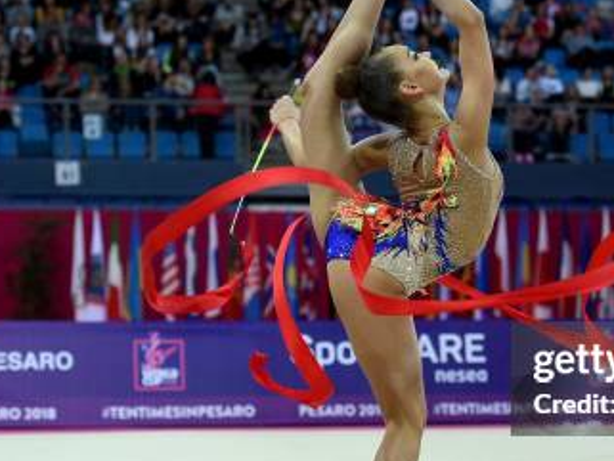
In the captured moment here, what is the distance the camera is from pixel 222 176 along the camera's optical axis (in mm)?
23253

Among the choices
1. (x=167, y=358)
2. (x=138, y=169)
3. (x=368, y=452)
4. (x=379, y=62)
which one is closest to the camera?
(x=379, y=62)

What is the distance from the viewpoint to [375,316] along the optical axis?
640 centimetres

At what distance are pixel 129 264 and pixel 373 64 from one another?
57.8ft

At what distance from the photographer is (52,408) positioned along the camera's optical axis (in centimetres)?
1600

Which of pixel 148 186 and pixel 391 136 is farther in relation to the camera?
pixel 148 186

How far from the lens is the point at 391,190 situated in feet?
78.4

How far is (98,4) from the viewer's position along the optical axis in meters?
25.1

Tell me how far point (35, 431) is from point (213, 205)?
9.91 m

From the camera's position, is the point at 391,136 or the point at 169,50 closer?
the point at 391,136

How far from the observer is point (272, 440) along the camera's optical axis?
14.7 meters

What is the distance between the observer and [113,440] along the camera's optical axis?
1467 centimetres

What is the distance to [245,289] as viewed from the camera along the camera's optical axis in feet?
75.5

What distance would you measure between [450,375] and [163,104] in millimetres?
8159

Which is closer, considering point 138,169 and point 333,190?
point 333,190

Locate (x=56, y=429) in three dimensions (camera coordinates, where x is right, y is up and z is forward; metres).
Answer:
(-2.31, -1.84, 15.96)

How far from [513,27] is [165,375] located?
37.9 ft

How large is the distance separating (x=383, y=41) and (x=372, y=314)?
61.3ft

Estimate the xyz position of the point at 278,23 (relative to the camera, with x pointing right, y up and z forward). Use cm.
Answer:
(-43, 311, 2596)

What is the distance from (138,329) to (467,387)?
318cm

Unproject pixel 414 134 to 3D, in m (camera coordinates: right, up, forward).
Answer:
(0.40, 0.36, 6.39)

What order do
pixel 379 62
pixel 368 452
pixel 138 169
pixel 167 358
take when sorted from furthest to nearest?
1. pixel 138 169
2. pixel 167 358
3. pixel 368 452
4. pixel 379 62

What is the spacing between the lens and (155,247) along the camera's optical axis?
21.5ft
